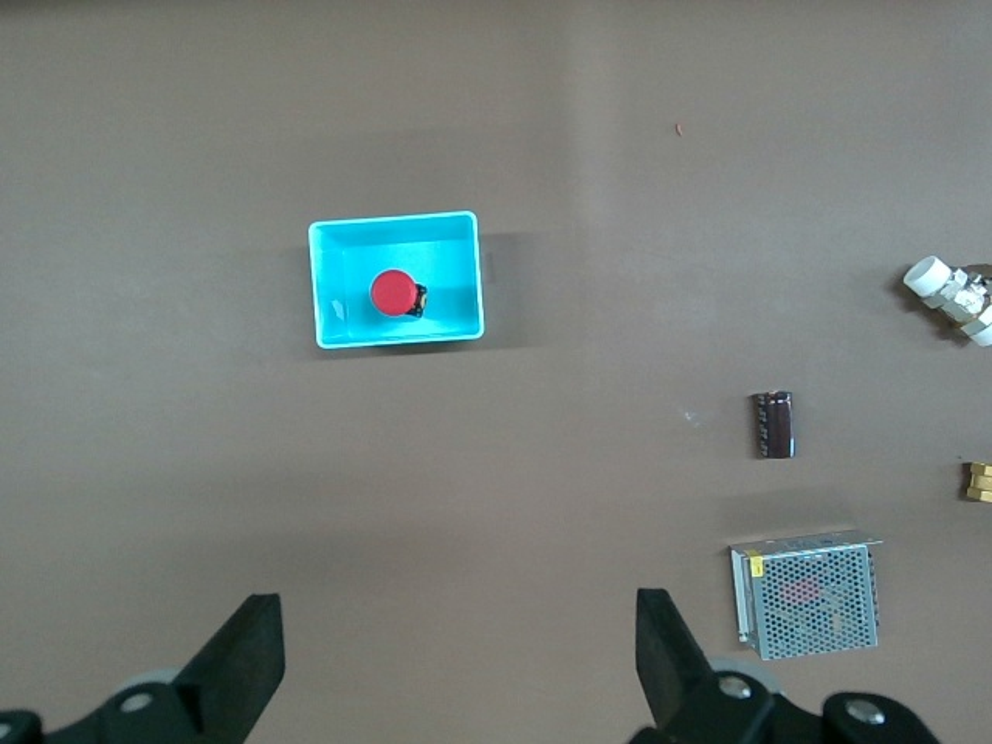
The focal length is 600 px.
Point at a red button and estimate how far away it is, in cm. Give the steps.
Position in the image: (394, 287)
Opposite edges: (371, 292), (417, 292)
Apparent size = 417 - 371 = 46 px
True size ~ 3.9 cm
Distance from the camera = focal length * true size / apparent size = 600 * 3.9 / 46 = 50.9 cm
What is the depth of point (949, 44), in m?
0.564
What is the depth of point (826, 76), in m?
0.567
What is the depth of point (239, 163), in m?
0.577
